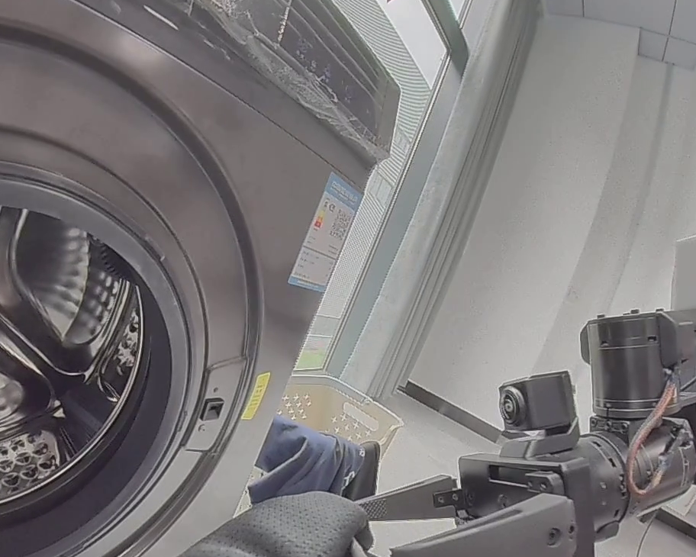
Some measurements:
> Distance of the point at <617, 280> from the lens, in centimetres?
206.4 centimetres.
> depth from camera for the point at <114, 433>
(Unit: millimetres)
325 millimetres.
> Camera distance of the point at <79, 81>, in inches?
6.8 inches.
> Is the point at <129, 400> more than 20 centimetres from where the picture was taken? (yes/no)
Yes.
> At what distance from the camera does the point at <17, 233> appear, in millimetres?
375 millimetres.
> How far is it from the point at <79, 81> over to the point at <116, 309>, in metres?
0.463 metres.
